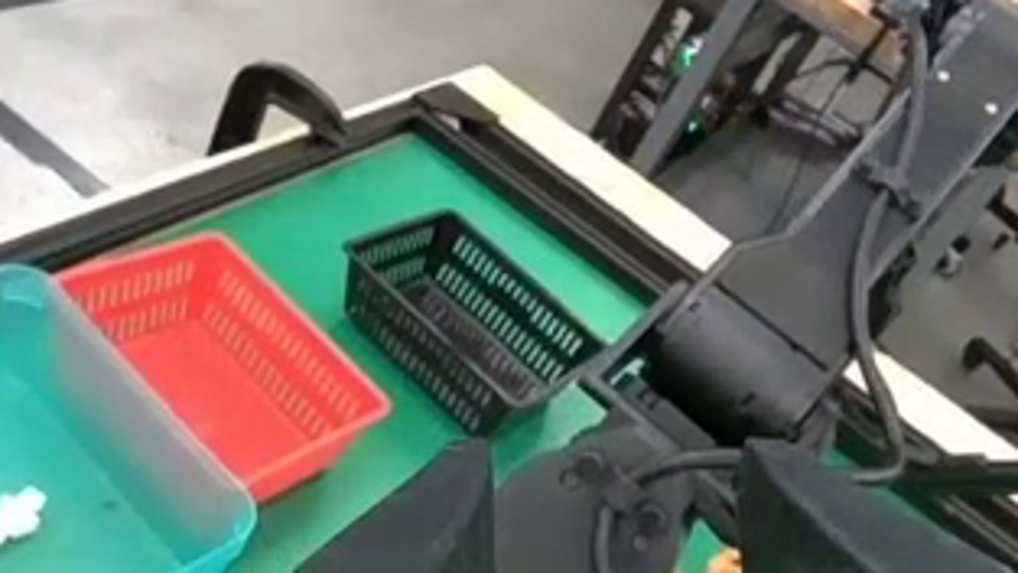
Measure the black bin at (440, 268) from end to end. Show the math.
Actual size ≈ 15.5 cm
Opposite edges: (377, 236), (546, 398)
Size in pixels = sqrt((546 - 377)^2 + (398 - 236)^2) = 234 px
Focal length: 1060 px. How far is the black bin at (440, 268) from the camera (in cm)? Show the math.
Depth = focal length * actual size / size in pixels = 1060 * 15.5 / 234 = 70.2 cm
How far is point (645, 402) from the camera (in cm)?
38.2
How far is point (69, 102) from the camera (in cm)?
218.3
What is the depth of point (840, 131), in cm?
322.9
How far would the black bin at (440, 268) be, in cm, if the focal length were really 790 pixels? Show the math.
Depth = focal length * actual size / size in pixels = 790 * 15.5 / 234 = 52.3 cm
